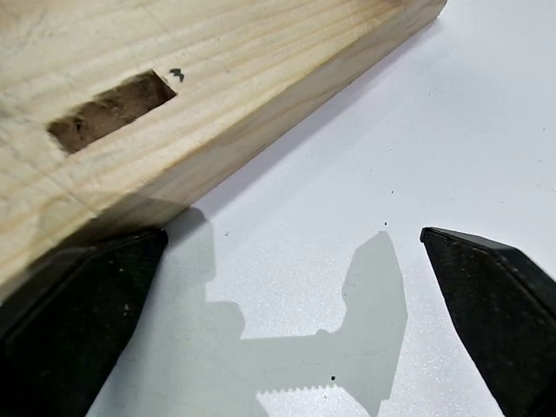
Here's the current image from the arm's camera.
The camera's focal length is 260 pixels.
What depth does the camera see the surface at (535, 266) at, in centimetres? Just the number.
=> 5.9
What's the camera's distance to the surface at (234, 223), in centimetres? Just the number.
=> 11.2
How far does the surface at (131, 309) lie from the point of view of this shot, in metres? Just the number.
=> 0.083
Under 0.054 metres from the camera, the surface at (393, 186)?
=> No
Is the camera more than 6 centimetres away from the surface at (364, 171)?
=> Yes
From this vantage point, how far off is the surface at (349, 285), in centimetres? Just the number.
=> 11.2
